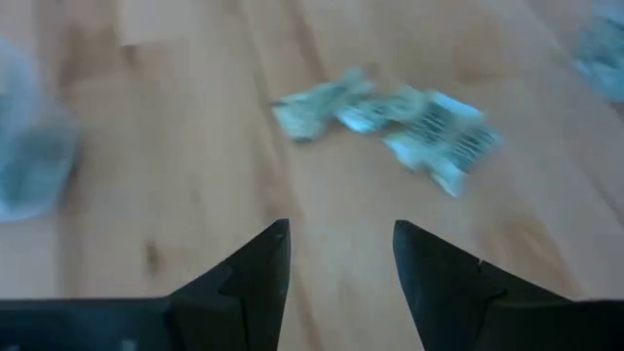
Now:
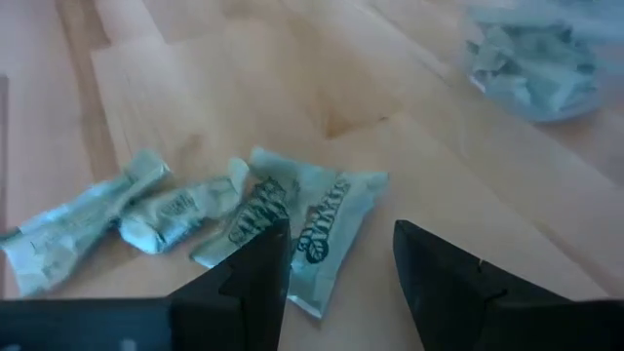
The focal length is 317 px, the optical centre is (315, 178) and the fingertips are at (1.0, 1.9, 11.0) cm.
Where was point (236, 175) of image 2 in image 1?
[415, 99]
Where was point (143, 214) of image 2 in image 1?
[359, 109]
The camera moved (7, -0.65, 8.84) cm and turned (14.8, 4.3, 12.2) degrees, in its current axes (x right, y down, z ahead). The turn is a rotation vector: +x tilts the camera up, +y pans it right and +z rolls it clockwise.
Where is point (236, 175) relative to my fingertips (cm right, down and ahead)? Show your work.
Match in image 1: (415, 99)
Lens distortion: small
With the camera's turn undone = (415, 99) rotated by (-14.8, -4.3, -12.2) degrees = (377, 167)
Shift in x = 377 - 236 = 141 px
Pixels from centre = 377 - 315 = 62 px
Depth = (focal length · move right - pixels from centre · move ahead) / shift = (317 · 7 - 62 · 8.84) / 141 = (2219 - 548.08) / 141 = 1670.92 / 141 = 11.9 cm
Right of the camera = (x - centre x) · depth / focal length = (236 - 315) · 11.9 / 317 = -3.0 cm
Down from the camera = (y - centre y) · depth / focal length = (175 - 178) · 11.9 / 317 = -0.1 cm
Offset = (right, down, depth) - fingertips = (-3.0, -0.1, 11.9) - (1.0, 1.9, 11.0) = (-4.0, -2.0, 0.9) cm
Between the fingers? maybe
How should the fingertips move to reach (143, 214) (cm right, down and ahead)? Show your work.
Match in image 1: (359, 109)
Lens distortion: small
With the camera's turn undone = (359, 109) rotated by (-14.8, -4.3, -12.2) degrees = (328, 187)
Shift in x = 328 - 143 = 185 px
Pixels from centre = 328 - 315 = 13 px
Depth = (focal length · move right - pixels from centre · move ahead) / shift = (317 · 7 - 13 · 8.84) / 185 = (2219 - 114.92) / 185 = 2104.08 / 185 = 11.4 cm
Right of the camera = (x - centre x) · depth / focal length = (143 - 315) · 11.4 / 317 = -6.2 cm
Down from the camera = (y - centre y) · depth / focal length = (214 - 178) · 11.4 / 317 = 1.3 cm
Offset = (right, down, depth) - fingertips = (-6.2, 1.3, 11.4) - (1.0, 1.9, 11.0) = (-7.2, -0.6, 0.4) cm
Between the fingers? no
